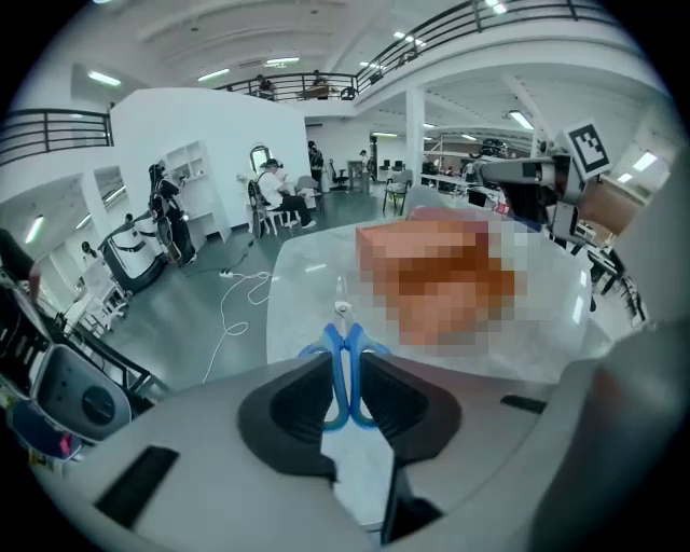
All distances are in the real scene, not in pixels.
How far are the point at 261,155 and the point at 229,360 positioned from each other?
10.740ft

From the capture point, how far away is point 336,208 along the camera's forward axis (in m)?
3.51

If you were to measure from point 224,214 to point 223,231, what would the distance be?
45.1 centimetres

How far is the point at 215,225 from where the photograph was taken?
9.177 feet

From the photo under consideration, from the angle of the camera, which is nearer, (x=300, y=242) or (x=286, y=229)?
(x=300, y=242)

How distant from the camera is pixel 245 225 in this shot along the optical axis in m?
3.03

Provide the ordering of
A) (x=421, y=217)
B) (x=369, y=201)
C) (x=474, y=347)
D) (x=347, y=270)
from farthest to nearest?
(x=369, y=201), (x=421, y=217), (x=347, y=270), (x=474, y=347)

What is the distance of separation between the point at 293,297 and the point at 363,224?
39.1cm

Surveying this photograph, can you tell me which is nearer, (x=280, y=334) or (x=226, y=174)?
(x=280, y=334)

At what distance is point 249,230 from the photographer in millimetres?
2742

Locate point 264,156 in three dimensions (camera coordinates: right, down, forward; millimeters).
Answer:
(-1496, -2197, 2456)

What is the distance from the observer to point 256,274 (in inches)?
65.69

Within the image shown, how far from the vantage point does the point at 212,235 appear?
9.412ft

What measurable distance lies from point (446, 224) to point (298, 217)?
2852mm

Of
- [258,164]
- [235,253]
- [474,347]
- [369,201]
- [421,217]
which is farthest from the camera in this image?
[369,201]

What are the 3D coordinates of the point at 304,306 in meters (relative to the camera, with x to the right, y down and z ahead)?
(-0.073, 0.058, 0.286)

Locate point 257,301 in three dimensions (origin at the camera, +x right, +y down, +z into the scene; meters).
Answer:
(-0.784, 0.239, 1.338)

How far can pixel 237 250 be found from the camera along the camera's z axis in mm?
2204

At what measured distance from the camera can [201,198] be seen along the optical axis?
2.29 metres

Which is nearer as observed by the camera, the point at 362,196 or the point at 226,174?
the point at 226,174

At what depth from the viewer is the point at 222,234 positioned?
8.218 feet

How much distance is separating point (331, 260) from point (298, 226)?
8.498 feet

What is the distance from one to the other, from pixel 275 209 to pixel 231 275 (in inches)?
46.52
